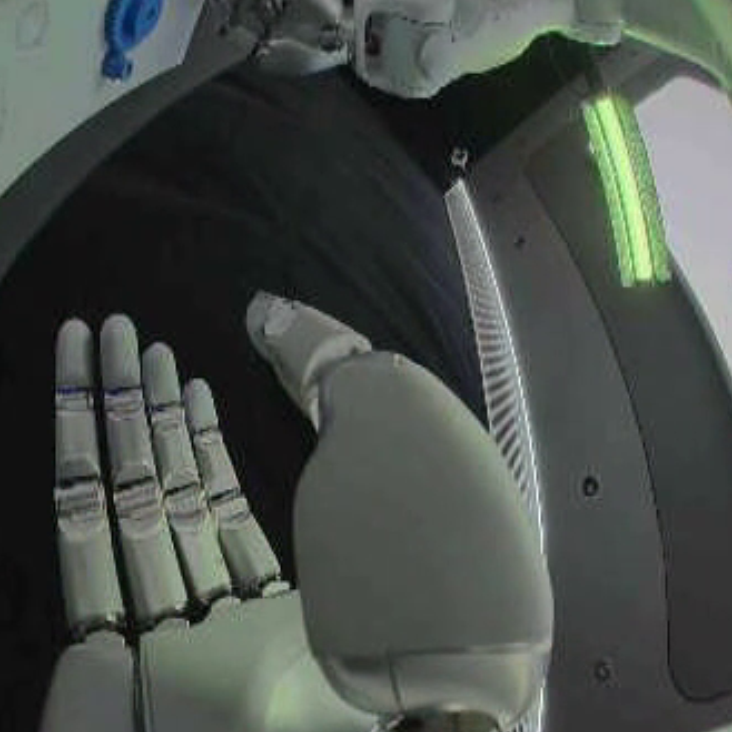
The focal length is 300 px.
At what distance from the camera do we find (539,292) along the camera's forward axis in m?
1.70

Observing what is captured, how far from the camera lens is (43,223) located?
0.500ft

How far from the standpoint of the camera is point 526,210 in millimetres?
2009

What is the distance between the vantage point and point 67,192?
0.573ft

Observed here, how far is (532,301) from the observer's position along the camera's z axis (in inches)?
67.29

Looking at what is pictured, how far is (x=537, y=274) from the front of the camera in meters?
1.75
